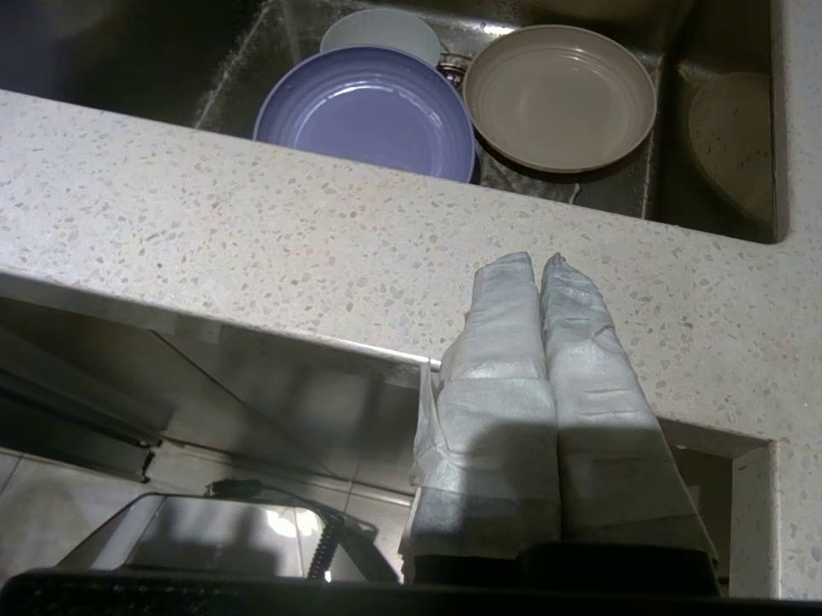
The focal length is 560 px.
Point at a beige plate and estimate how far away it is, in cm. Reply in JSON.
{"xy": [560, 101], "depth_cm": 58.4}
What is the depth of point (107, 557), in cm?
73.0
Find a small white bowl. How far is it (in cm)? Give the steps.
Location: (396, 26)
Edge pixels: (330, 27), (439, 41)
Apparent size = sqrt((439 - 330)^2 + (41 - 27)^2) = 110 px
Physical size: about 12.0 cm
Distance from the camera = focal length * physical size / apparent size = 560 * 12.0 / 110 = 61.1 cm
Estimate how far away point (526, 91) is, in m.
0.586
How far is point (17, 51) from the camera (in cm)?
37.5
